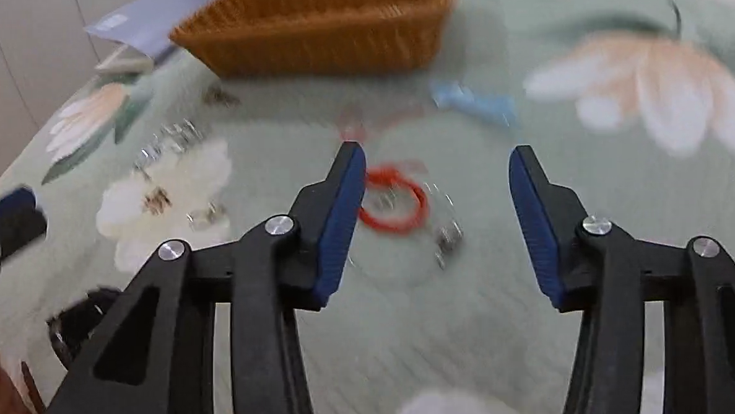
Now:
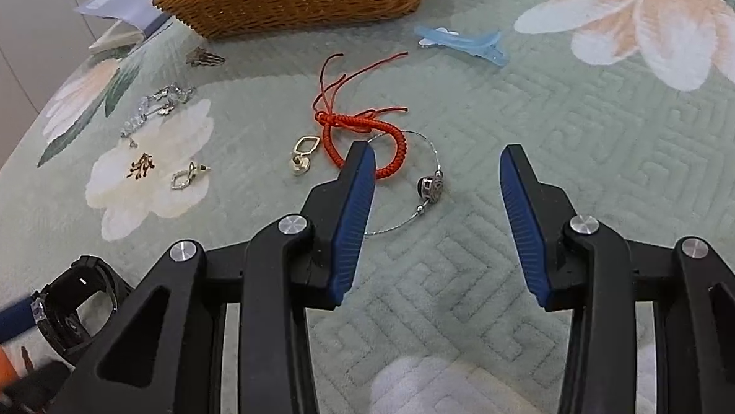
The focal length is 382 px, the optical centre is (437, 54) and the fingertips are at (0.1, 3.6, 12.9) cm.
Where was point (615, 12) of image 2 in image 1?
[619, 76]
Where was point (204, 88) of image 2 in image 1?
[219, 128]
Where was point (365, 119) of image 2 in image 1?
[384, 173]
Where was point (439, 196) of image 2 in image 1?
[457, 247]
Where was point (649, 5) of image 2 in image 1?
[651, 70]
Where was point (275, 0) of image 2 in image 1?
[292, 46]
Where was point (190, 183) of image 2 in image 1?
[210, 223]
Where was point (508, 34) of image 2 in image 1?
[518, 94]
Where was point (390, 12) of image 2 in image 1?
[405, 66]
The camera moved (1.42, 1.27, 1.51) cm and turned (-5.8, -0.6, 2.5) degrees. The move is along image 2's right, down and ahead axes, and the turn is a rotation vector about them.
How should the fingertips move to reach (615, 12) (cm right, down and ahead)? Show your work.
Same point in image 1: (619, 76)
Lens distortion: too large to triangulate
Depth by eye ≈ 24.9 cm
Right of the camera ≈ 12.6 cm
Down from the camera ≈ -3.0 cm
From the fingertips = (right, down, depth) − fingertips = (12.6, -3.0, 24.9) − (0.1, 3.6, 12.9) = (12.5, -6.6, 12.0) cm
Would the fingertips close on that exact spot? no
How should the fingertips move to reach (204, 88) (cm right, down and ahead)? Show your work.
Same point in image 1: (219, 128)
Lens distortion: too large to triangulate
Depth by eye ≈ 26.8 cm
Right of the camera ≈ -19.0 cm
Down from the camera ≈ 2.7 cm
From the fingertips = (right, down, depth) − fingertips = (-19.0, 2.7, 26.8) − (0.1, 3.6, 12.9) = (-19.1, -0.9, 13.9) cm
Would the fingertips close on that exact spot? no
